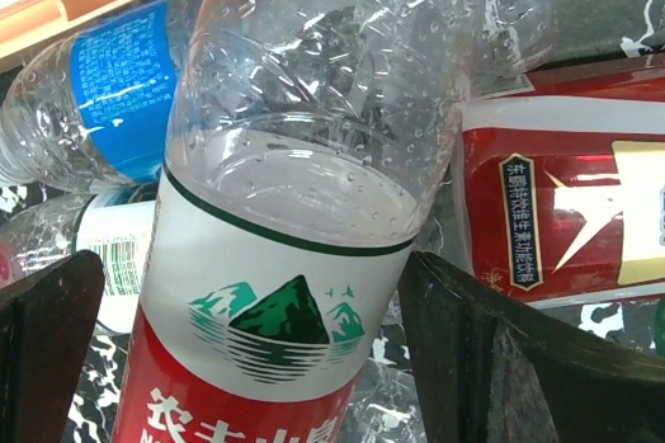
- How much further along its pointing direction must the tool tip go to reach the level of the bottle at (100,222) in millimeters? A rough figure will do. Leave out the unit.
= 44
- Relative to my fingertips, how far to the side is the bottle at (100,222) in millimeters? A rough figure will do. Leave out the unit. Positive means right.
= -58
